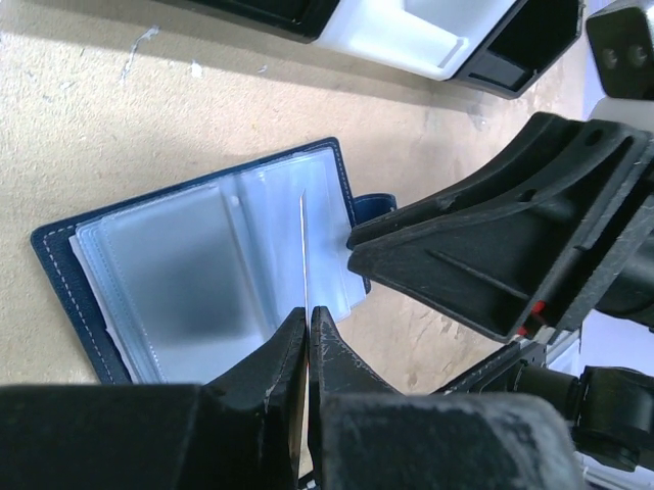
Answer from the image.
Which one is farther, camera-wise: pixel [551, 127] or pixel [597, 385]? It's pixel [597, 385].
What distance is pixel [466, 248] from the camera at? Pixel [466, 248] sits about 17.6 centimeters away.
How far is pixel [466, 248] from pixel [577, 236]? 4.3 centimeters
How far is pixel [557, 248] from me, looking through this camera? The camera is 16.3 centimeters from pixel [557, 248].
Say how far pixel [181, 339] is from pixel [597, 385]. About 40.2 centimeters apart.
Determine the additional camera distance of pixel [570, 99] over pixel [181, 339]. Roughly 38.3 centimeters farther from the camera.
